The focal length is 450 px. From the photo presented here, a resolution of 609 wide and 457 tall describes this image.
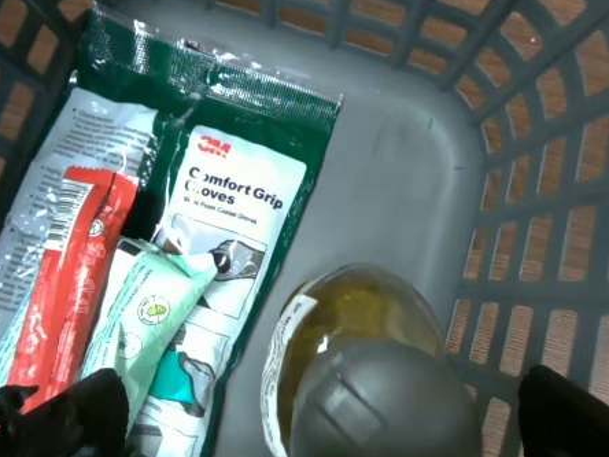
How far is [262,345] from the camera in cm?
22.7

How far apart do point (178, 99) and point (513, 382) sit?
202 millimetres

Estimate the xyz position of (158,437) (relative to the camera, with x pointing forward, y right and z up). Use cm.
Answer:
(20.5, -6.7, -9.6)

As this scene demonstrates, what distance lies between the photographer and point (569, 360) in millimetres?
132

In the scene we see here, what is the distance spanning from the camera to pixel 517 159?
0.195 m

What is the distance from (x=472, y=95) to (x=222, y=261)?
0.488ft

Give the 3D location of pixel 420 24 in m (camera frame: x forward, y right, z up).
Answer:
(0.200, 0.053, 0.093)

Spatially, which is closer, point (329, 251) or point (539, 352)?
point (539, 352)

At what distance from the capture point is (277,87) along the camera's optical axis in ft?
0.792

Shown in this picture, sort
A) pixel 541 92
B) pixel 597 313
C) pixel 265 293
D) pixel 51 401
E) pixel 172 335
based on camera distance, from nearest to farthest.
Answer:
1. pixel 51 401
2. pixel 597 313
3. pixel 541 92
4. pixel 172 335
5. pixel 265 293

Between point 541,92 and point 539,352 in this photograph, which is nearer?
point 539,352

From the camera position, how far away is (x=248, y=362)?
0.226 meters

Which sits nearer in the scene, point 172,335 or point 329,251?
point 172,335

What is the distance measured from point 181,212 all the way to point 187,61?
8.3 cm

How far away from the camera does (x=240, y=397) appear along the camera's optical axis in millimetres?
223

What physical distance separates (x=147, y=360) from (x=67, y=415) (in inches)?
5.02

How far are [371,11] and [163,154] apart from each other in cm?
12.0

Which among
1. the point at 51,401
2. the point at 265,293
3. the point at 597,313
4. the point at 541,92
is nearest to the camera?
the point at 51,401

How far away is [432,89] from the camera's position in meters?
0.236

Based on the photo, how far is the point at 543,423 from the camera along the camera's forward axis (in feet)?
0.269

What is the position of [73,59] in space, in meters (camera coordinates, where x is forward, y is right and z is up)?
(0.236, -0.119, 0.087)

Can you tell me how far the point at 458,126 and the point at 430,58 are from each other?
0.136 ft

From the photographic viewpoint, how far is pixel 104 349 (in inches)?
7.19
